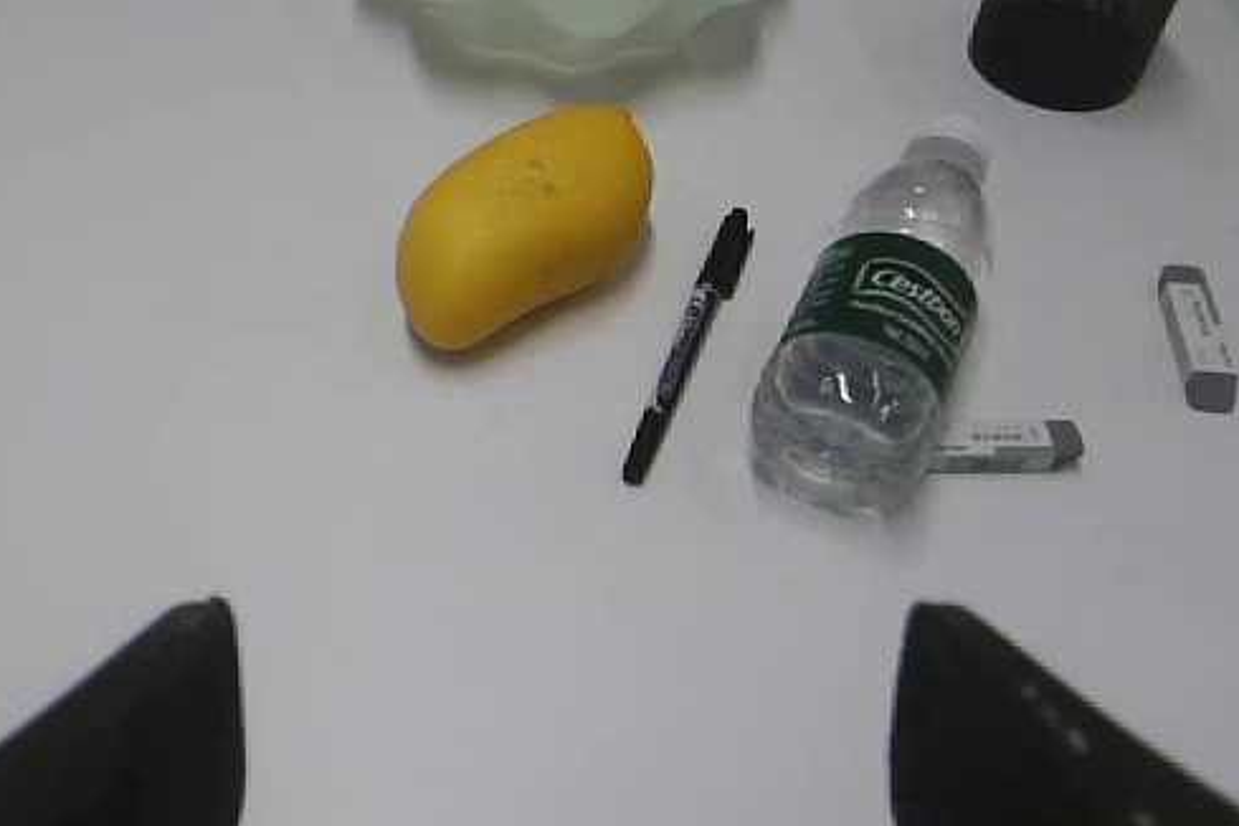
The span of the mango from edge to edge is 2.5 inches.
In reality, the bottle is 2.1 inches wide.
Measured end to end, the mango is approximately 4.2 inches.
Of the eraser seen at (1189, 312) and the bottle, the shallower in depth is the bottle.
